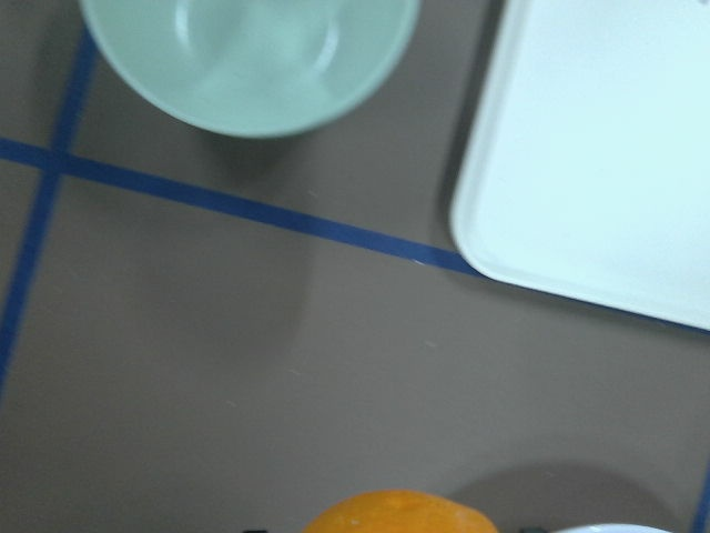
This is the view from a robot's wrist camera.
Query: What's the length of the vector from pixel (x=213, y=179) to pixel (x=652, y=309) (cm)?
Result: 25.7 cm.
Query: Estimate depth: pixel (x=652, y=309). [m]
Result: 0.297 m.
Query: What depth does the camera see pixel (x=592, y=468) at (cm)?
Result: 30.1 cm.
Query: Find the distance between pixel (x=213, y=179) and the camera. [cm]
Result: 26.6 cm.
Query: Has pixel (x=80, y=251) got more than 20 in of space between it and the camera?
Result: No.
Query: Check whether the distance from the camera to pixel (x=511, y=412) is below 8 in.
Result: No.
